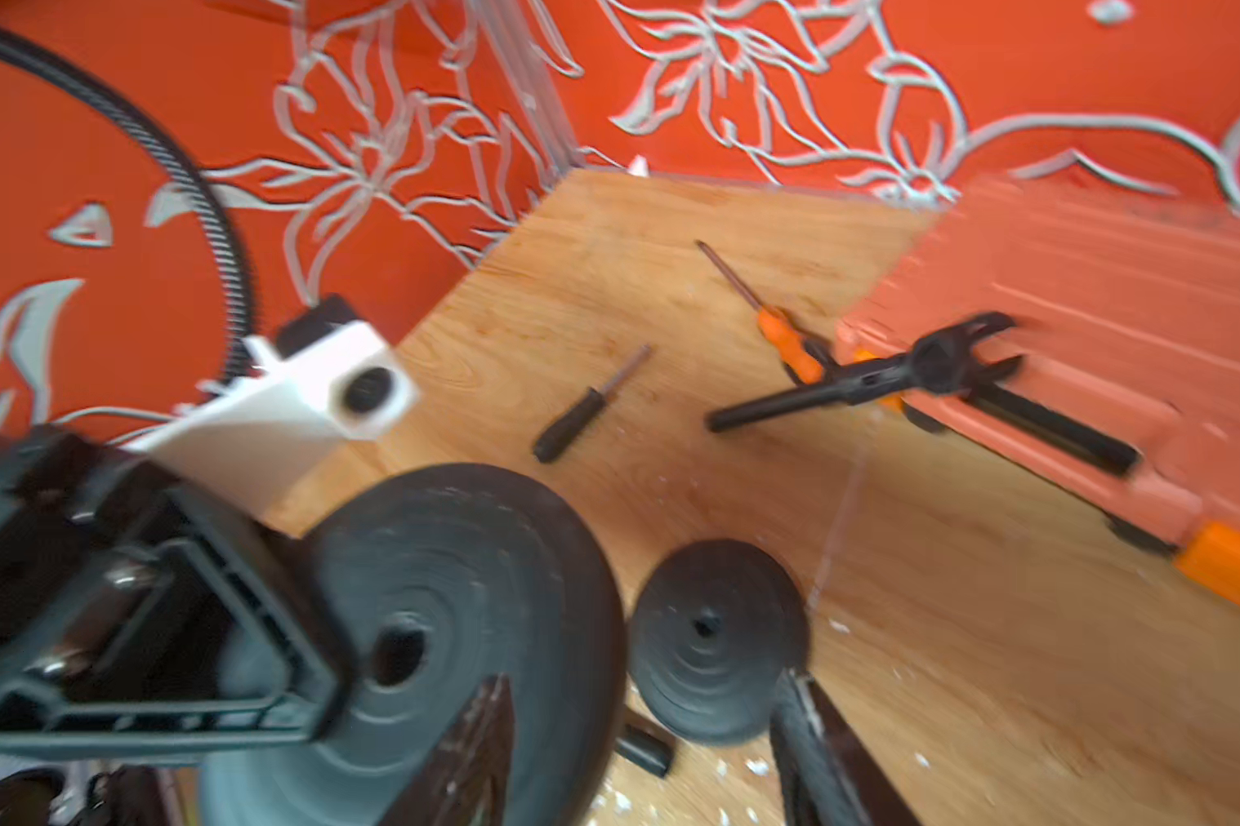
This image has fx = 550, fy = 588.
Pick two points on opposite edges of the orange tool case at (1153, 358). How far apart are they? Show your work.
Actual size ≈ 20.3 cm
Opposite edges: (1120, 534), (1184, 201)
Apparent size = √((1184 - 1120)² + (534 - 201)²) = 339 px
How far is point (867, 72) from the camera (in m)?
0.488
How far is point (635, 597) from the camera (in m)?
0.380
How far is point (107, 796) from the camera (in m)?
0.412
